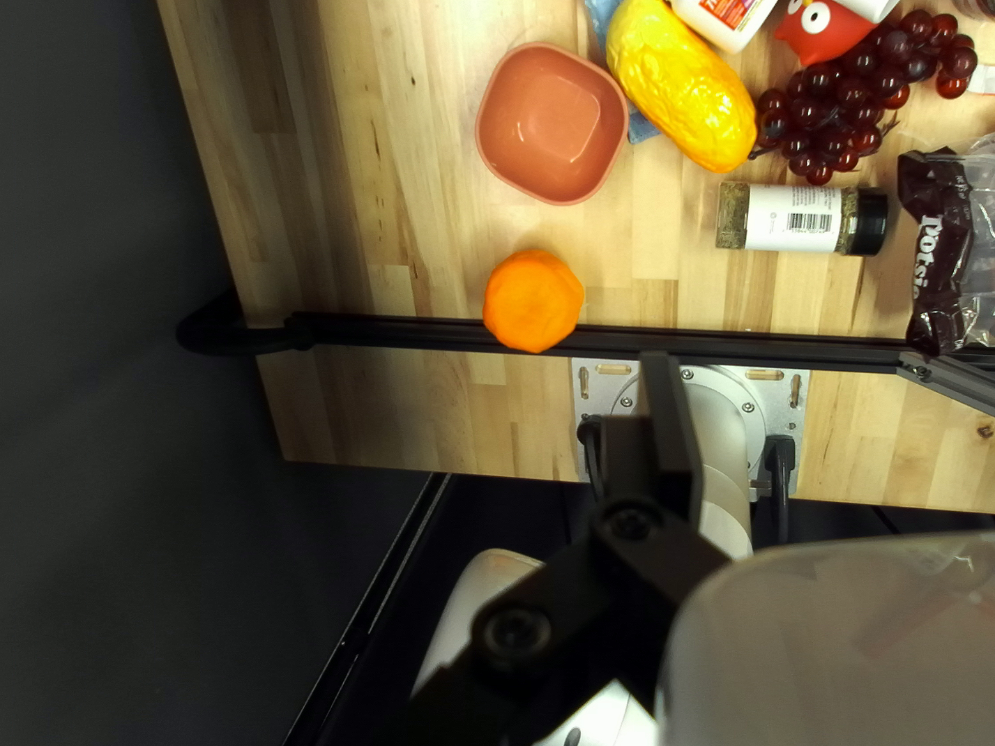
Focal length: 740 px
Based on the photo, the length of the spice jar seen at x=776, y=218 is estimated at 10.6 centimetres.
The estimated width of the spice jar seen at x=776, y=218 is 4.1 centimetres.
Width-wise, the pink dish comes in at 9.6 centimetres.
